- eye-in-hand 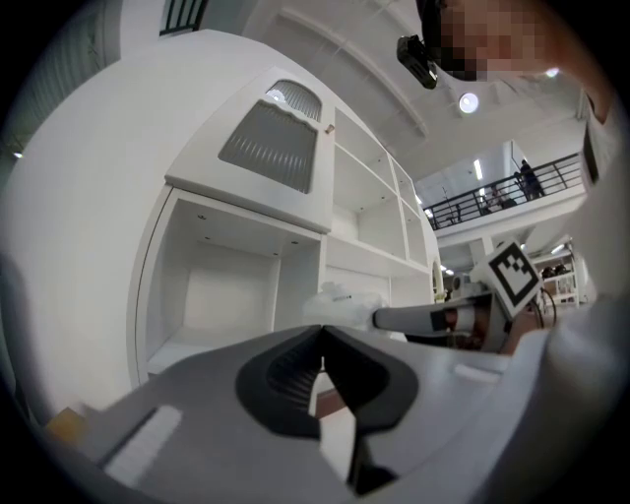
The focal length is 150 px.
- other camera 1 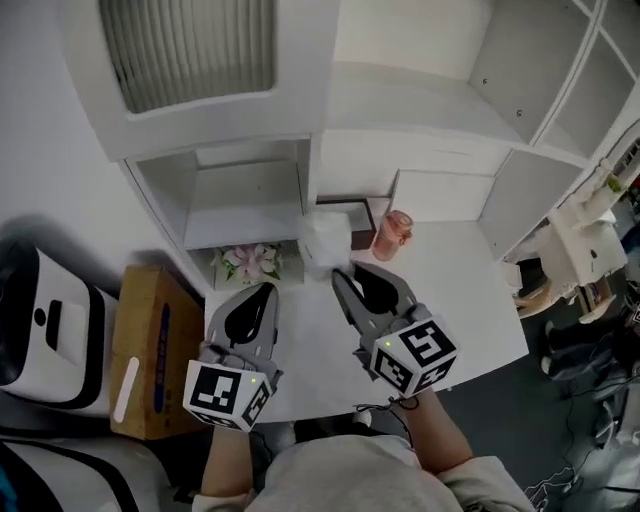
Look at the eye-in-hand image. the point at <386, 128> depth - 142 inches
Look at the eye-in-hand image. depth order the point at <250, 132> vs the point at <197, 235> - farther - the point at <197, 235>
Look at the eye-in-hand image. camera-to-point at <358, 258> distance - 19 inches
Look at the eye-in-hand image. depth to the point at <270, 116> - 11 inches
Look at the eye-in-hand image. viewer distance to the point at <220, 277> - 15 inches
